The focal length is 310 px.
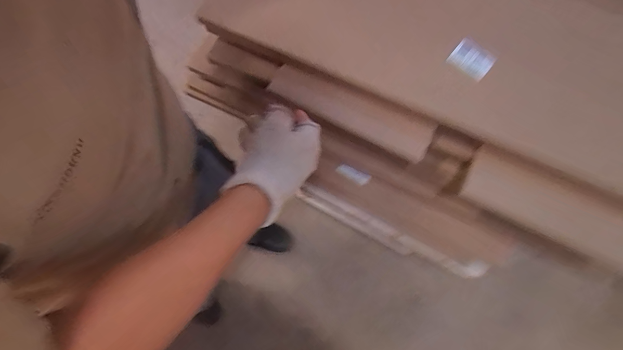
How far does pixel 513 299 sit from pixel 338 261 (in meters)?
0.54

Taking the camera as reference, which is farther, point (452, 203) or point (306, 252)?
point (306, 252)

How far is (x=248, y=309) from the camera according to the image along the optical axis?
1163 mm

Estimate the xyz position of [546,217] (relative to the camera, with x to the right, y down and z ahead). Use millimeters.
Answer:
(340, 61, 452)

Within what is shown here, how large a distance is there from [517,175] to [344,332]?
874 millimetres

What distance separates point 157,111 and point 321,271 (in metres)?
0.95

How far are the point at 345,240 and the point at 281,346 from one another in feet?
1.46

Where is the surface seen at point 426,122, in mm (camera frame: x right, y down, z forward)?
(167, -77, 454)

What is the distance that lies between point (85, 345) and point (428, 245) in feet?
1.77

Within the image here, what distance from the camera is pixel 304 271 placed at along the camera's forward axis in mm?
1166

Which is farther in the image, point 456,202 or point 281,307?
point 281,307

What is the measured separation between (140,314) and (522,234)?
21.43 inches

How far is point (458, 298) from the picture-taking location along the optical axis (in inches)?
37.44

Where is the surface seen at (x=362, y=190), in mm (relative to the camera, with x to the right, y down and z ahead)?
(100, 31, 617)

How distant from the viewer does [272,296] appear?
1.17m

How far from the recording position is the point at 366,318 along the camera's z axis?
1085mm

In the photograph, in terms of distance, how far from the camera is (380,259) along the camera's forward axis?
1069 millimetres

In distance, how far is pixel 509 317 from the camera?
0.89 metres

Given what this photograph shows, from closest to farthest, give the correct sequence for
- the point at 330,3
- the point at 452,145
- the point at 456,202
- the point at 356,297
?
the point at 452,145, the point at 456,202, the point at 330,3, the point at 356,297

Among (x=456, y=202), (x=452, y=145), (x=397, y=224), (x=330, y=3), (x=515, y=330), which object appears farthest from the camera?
(x=515, y=330)

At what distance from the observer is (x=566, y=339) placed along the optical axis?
0.83 metres

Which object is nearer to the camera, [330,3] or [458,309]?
[330,3]

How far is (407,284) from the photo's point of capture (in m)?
1.03
